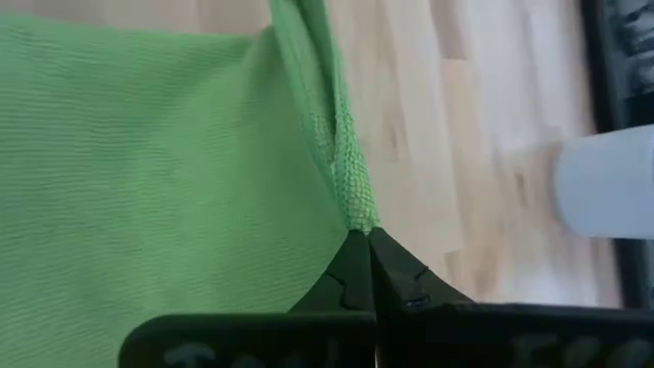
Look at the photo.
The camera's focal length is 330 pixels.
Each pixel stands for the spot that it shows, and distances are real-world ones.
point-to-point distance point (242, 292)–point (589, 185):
30.7 cm
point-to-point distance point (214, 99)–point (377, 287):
13.1 cm
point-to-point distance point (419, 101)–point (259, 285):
17.2 cm
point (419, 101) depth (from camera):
24.7 cm
